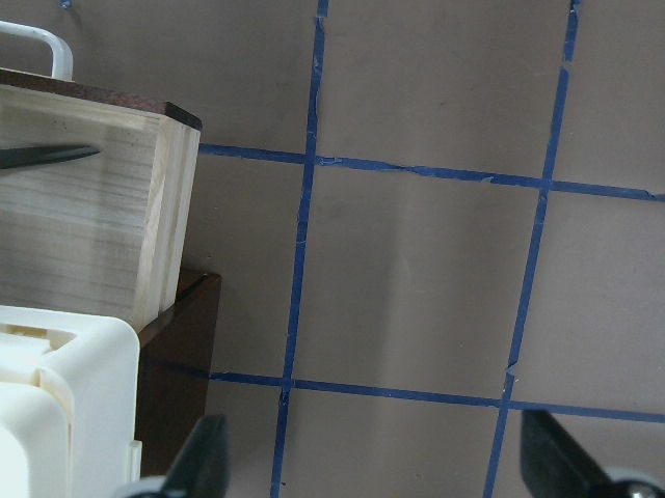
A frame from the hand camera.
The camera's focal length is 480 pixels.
[request] Which is at less depth: point (95,133) or point (111,462)?
[reply] Point (111,462).
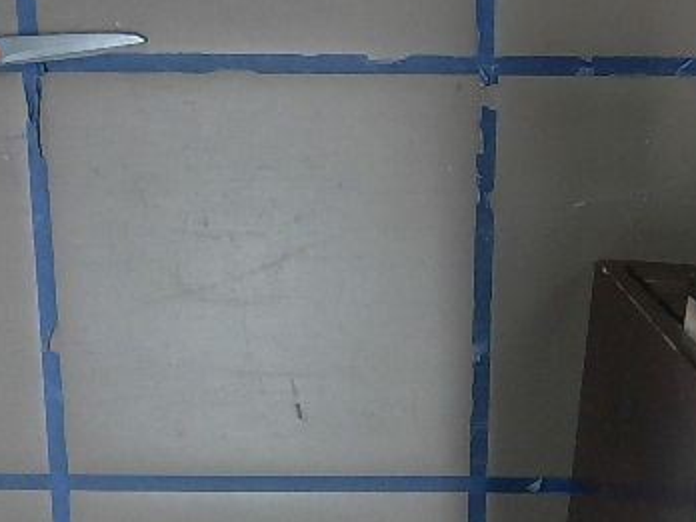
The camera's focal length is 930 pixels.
[request] Which is at less depth: point (639,431) or point (493,29)?
[reply] Point (639,431).
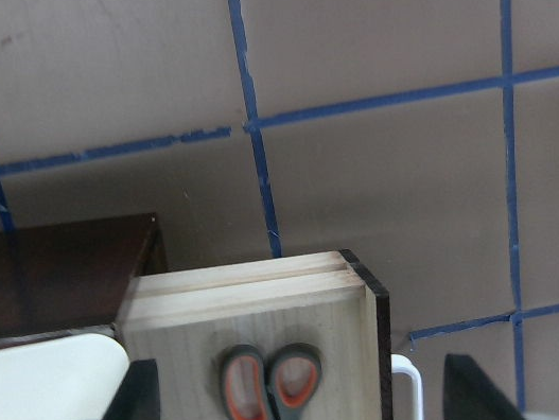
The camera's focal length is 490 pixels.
[request] Which is at less depth: point (371,191) or point (175,400)?
[reply] Point (175,400).
